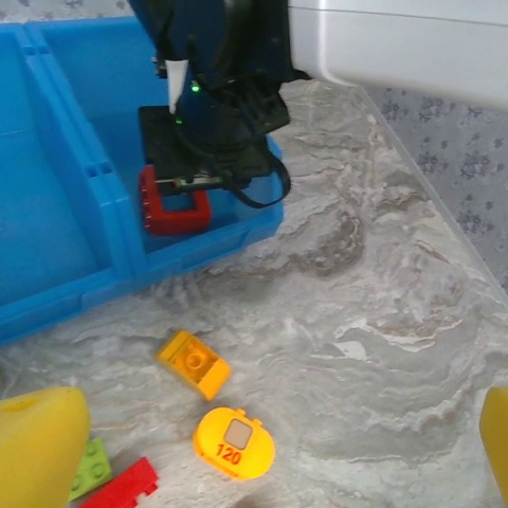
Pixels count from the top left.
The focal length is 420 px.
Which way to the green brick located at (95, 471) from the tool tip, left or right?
left
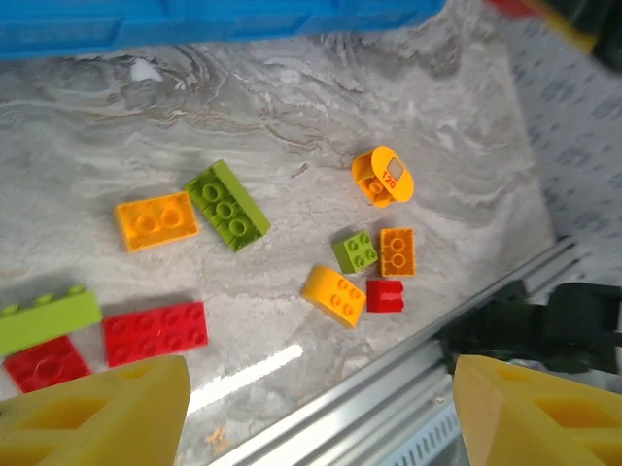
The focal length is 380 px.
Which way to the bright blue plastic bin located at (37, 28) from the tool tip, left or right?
left
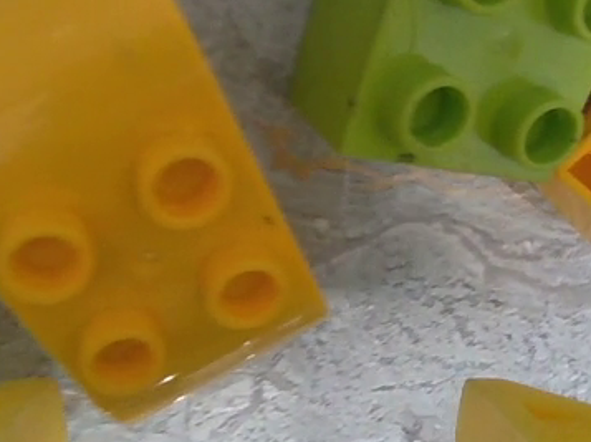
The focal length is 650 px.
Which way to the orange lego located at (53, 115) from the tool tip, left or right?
left
